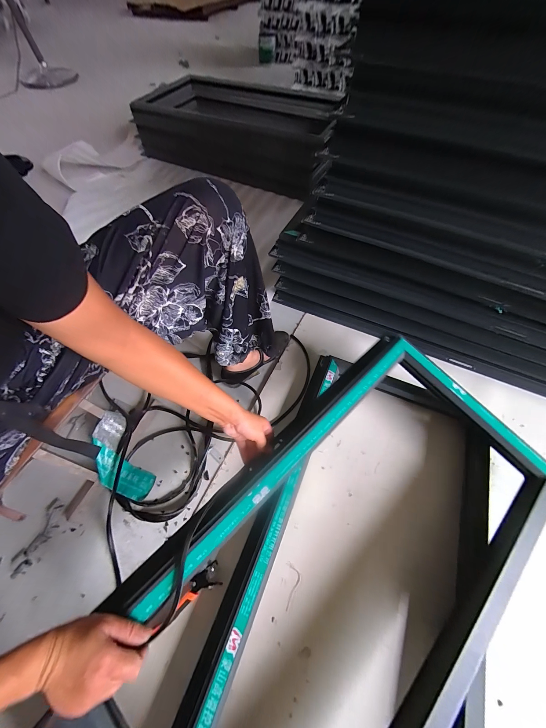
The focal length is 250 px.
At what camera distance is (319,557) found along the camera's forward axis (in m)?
0.55

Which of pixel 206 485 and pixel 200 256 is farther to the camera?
pixel 206 485

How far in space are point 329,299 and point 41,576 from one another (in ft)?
3.23

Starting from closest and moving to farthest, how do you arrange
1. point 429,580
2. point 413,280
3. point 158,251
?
point 158,251, point 429,580, point 413,280

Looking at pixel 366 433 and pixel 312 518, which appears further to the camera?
pixel 366 433

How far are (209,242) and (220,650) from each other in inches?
26.67

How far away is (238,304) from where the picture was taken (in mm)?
489

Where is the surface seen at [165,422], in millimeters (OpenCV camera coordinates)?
(-298, 161, 701)

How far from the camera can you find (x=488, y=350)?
0.69m

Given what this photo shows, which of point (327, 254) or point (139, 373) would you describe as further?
point (327, 254)

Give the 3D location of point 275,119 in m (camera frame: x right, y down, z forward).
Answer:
(0.014, -1.379, 1.424)

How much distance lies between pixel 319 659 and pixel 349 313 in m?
0.81

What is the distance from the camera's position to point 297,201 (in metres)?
1.22

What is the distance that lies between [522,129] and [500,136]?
0.02 m

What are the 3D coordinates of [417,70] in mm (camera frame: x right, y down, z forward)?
(212, -429, 370)

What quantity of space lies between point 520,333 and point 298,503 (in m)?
0.66

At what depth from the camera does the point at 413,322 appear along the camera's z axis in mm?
725

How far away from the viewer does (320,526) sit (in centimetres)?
58.1

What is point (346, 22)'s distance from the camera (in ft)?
3.80

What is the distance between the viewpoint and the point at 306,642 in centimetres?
49.4

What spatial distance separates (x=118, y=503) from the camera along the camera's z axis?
0.60m

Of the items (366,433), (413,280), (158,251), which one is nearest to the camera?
(158,251)
